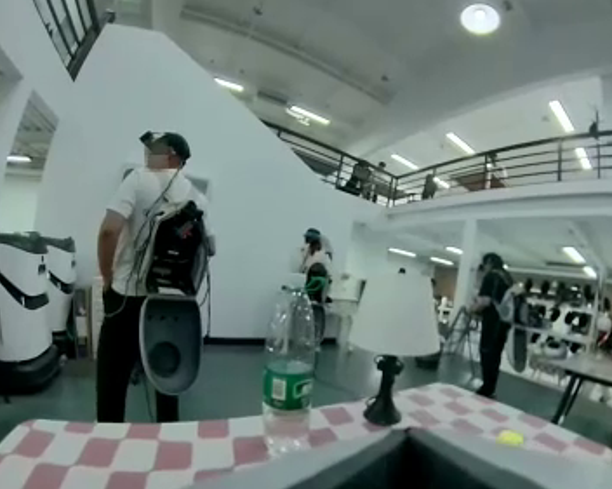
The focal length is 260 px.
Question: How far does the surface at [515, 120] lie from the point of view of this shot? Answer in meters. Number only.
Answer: 4.15

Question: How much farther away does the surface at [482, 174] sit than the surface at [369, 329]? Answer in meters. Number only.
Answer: 3.10

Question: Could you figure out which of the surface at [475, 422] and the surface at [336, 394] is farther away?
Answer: surface at [336, 394]

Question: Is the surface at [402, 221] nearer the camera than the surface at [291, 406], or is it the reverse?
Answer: surface at [291, 406]

